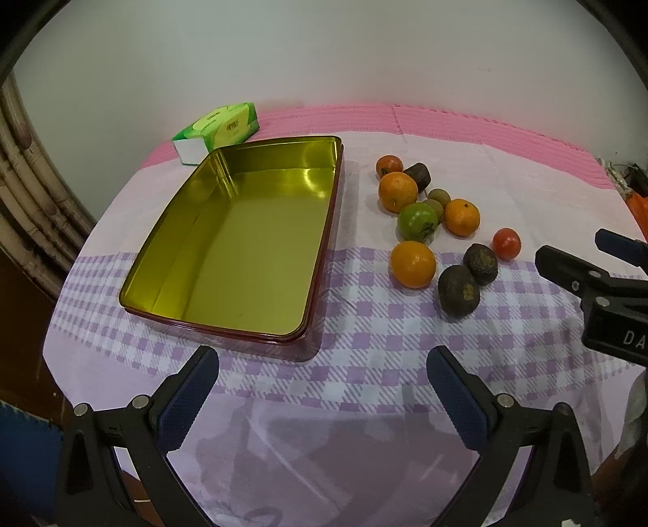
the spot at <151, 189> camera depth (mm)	354
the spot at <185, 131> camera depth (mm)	326
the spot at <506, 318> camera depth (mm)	171
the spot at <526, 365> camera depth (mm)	146
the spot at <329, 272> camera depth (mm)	214
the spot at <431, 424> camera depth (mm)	139
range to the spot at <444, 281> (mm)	170
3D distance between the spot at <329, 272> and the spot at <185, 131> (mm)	358
